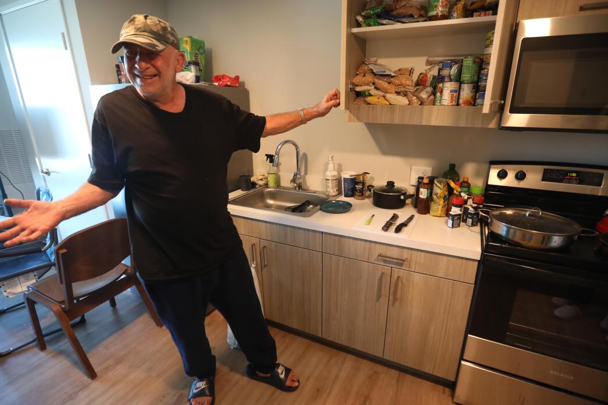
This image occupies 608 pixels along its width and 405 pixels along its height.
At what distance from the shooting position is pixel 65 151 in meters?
2.34

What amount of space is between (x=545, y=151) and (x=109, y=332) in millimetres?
2603

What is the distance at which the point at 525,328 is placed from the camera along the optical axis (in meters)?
1.21

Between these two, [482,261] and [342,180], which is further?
[342,180]

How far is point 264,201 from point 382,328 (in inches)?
43.0

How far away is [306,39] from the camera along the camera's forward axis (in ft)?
6.11

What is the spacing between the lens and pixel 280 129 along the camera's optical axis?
143 cm

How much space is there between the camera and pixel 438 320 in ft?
4.49

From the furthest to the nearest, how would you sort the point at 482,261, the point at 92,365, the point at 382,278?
the point at 92,365, the point at 382,278, the point at 482,261

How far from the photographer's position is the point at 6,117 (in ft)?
9.79

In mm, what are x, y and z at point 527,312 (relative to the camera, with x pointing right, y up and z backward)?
(861, -424, -1183)

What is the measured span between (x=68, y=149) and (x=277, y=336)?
6.53 ft

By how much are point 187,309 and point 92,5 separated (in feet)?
6.28

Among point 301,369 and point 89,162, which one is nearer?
point 301,369

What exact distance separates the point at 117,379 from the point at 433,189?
1875mm

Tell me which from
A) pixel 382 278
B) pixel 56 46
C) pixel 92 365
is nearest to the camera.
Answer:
pixel 382 278

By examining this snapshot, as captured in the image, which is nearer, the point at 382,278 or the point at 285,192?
the point at 382,278

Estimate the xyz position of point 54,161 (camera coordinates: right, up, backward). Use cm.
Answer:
(-190, 31, -246)

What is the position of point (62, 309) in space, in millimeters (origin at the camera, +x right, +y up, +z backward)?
(-1189, -531, -1579)

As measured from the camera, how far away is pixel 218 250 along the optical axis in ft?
4.17

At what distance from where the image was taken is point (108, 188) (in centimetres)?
110

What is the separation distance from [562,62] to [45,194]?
9.54ft

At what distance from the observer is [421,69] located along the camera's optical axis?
1.60 meters
